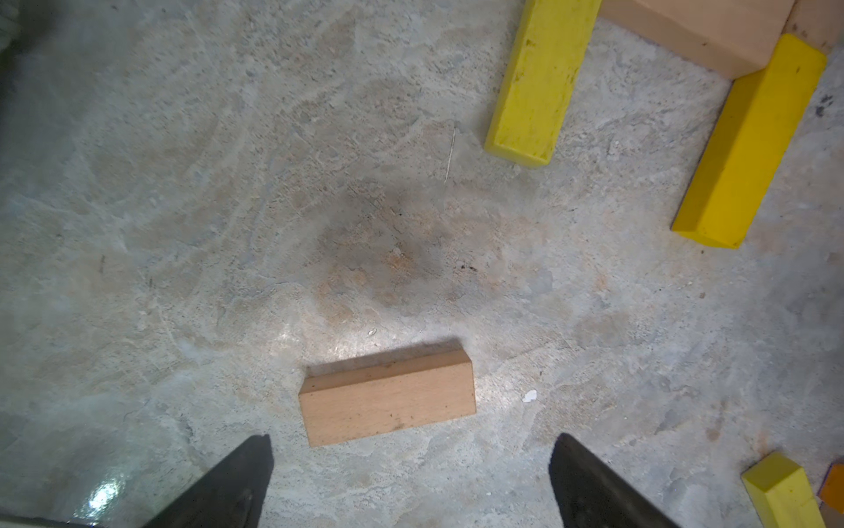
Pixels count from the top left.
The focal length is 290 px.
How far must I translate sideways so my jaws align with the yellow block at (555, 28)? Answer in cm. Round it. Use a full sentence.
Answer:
Measured left/right from the fingertips, the yellow block at (555, 28) sits 6 cm right.
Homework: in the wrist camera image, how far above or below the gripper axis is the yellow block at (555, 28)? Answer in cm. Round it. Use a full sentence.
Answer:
The gripper's vertical error to the yellow block at (555, 28), expressed in its own frame, is 12 cm up.
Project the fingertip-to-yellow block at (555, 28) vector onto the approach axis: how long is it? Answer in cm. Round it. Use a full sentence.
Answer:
The gripper's remaining advance to be level with the yellow block at (555, 28) is 9 cm.
